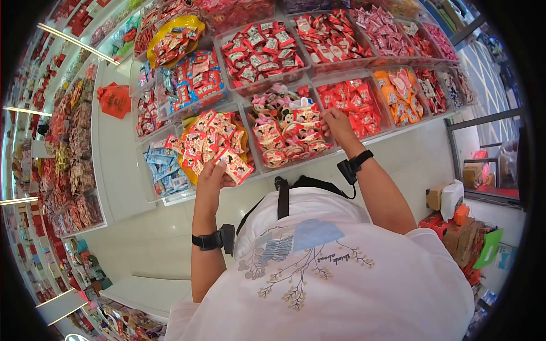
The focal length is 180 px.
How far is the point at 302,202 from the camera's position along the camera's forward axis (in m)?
0.373

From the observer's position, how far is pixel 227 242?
14.84 inches

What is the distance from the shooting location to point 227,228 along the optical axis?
37.8cm

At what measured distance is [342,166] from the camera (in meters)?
0.440

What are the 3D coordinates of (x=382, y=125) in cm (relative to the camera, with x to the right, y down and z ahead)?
(46.7, -17.0, 55.2)

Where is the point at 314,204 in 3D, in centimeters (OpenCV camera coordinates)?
(11.1, 7.8, 36.5)

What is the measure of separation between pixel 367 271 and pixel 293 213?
0.737 ft

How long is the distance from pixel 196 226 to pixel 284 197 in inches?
8.30

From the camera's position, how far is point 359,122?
0.576m

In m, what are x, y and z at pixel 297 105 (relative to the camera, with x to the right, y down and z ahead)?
(0.112, -0.205, 0.533)

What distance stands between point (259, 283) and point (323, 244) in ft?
0.306

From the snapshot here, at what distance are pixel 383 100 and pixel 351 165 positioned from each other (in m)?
0.324

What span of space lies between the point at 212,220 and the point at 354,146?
0.385 metres

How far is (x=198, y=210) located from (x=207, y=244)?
7.9 centimetres

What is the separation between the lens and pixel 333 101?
56.0 centimetres

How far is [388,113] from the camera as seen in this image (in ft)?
1.576

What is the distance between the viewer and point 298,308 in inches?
5.04

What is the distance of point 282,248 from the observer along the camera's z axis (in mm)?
225
